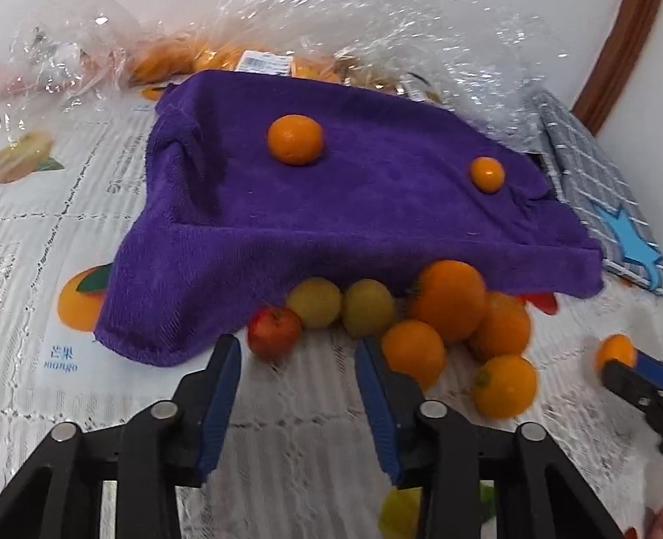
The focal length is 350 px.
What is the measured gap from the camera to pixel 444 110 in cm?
32.8

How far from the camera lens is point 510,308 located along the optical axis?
0.167 m

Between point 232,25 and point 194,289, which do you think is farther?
point 232,25

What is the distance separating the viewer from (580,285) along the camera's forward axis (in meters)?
0.238

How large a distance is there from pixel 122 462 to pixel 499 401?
15.4 cm

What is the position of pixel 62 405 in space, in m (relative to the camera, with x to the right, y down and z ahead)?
(-0.108, 0.058, 0.102)

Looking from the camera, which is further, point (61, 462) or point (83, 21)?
point (83, 21)

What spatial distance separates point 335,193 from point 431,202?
8.0cm

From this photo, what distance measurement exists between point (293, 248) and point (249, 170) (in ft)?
0.336

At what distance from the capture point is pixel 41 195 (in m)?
0.162

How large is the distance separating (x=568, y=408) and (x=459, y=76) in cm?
36.4

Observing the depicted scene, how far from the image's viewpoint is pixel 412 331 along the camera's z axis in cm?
14.9

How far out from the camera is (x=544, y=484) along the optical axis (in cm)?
5.2

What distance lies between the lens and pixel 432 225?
238 mm

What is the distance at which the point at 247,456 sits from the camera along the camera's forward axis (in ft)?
0.385

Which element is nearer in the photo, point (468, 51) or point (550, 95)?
point (468, 51)

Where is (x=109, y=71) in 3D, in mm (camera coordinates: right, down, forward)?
(-200, -183, 230)

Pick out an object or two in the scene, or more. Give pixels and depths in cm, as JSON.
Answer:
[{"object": "red fruit", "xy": [274, 331], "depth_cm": 13.9}]
